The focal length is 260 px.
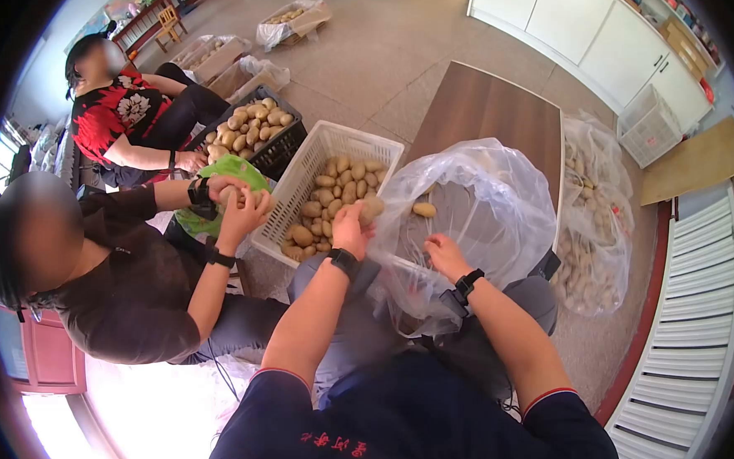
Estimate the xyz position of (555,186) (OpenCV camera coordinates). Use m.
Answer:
(0.654, -0.160, 0.709)

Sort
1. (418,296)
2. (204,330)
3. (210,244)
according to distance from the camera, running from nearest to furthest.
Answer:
(204,330) < (210,244) < (418,296)

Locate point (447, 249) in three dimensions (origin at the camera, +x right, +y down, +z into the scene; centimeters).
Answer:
(17.3, 4.3, 53.2)

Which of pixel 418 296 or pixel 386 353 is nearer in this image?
pixel 386 353

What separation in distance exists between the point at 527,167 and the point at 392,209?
37.9cm

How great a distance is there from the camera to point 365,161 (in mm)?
892

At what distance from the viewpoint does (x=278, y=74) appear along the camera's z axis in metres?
1.117

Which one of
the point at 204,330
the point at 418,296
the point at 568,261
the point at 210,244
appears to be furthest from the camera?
the point at 568,261

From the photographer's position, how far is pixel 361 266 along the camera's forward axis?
0.475m

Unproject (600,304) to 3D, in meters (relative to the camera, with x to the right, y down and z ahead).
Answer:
(1.083, 0.335, 0.779)

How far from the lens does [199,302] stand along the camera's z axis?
1.327 feet

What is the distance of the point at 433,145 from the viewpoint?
750 millimetres

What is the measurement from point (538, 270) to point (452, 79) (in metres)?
0.769

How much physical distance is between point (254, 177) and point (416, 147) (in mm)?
521

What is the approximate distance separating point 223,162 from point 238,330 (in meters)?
0.480

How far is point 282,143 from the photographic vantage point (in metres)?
0.842

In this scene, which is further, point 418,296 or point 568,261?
point 568,261

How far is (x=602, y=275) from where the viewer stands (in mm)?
760

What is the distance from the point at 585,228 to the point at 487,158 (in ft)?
2.129

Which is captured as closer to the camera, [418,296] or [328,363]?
[328,363]

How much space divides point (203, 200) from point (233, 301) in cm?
26.2

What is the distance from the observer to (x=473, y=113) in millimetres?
800

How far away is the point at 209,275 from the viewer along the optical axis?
0.427m
